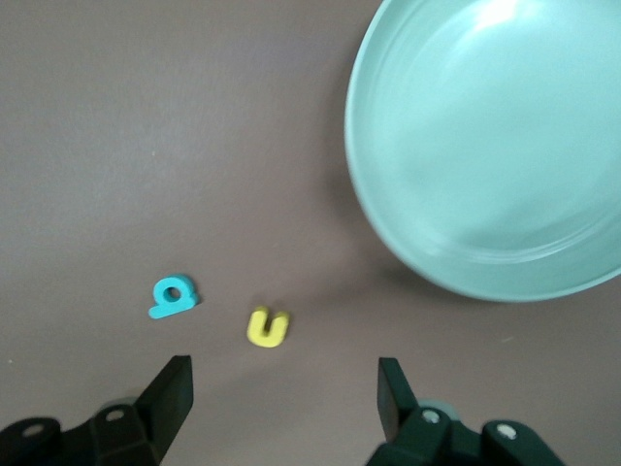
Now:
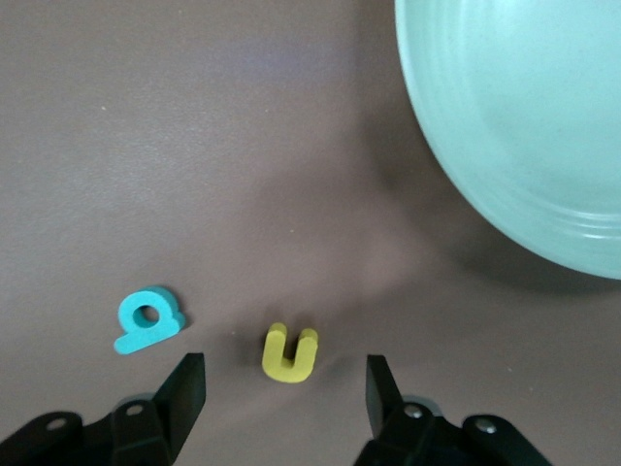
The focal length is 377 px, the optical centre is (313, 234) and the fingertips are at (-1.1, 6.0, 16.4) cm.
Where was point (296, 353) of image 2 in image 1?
[272, 327]
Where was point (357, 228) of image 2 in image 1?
[319, 247]
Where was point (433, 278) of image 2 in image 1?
[367, 283]
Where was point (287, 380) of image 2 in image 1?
[264, 345]
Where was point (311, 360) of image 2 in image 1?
[282, 333]
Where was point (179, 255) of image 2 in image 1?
[197, 255]
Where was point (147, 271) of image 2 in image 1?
[174, 263]
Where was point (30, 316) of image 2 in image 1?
[90, 288]
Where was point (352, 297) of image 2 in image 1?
[313, 292]
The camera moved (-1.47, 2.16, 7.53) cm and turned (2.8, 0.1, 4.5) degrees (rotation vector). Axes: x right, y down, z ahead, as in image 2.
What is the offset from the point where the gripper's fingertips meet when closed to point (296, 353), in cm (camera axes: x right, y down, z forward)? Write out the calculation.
In image 1: (272, 327)
Lens distortion: small
Without the rotation = (272, 327) rotated by (-2.8, -0.1, -4.5) degrees = (279, 350)
Disparity in x = 279 - 296 = -17 px
Pixels from centre = 279 - 313 = -34 px
Depth = (focal length × move right - pixels from centre × move ahead) / disparity = (377 × (-1.47) - (-34) × 7.53) / (-17) = (-554.19 - (-256.02)) / (-17) = -298.17 / (-17) = 17.5 cm
Right of the camera = (x - centre x) × depth / focal length = (296 - 313) × 17.5 / 377 = -0.8 cm
Down from the camera = (y - centre y) × depth / focal length = (353 - 234) × 17.5 / 377 = 5.5 cm
Offset = (right, down, depth) - fingertips = (-0.8, 5.5, 17.5) - (-1.1, 6.0, 16.4) = (0.3, -0.5, 1.1) cm
Would closing now pinch that exact spot? maybe
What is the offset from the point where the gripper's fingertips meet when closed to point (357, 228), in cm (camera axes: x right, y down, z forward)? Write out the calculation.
In image 1: (319, 247)
Lens distortion: small
Without the rotation = (319, 247) rotated by (-2.8, -0.1, -4.5) degrees = (320, 265)
Disparity in x = 320 - 357 = -37 px
Pixels from centre = 320 - 313 = 7 px
Depth = (focal length × move right - pixels from centre × move ahead) / disparity = (377 × (-1.47) - 7 × 7.53) / (-37) = (-554.19 - 52.71) / (-37) = -606.9 / (-37) = 16.4 cm
Right of the camera = (x - centre x) × depth / focal length = (357 - 313) × 16.4 / 377 = 1.9 cm
Down from the camera = (y - centre y) × depth / focal length = (228 - 234) × 16.4 / 377 = -0.3 cm
Offset = (right, down, depth) - fingertips = (1.9, -0.3, 16.4) - (-1.1, 6.0, 16.4) = (3.0, -6.3, 0.0) cm
Would closing now pinch that exact spot? no
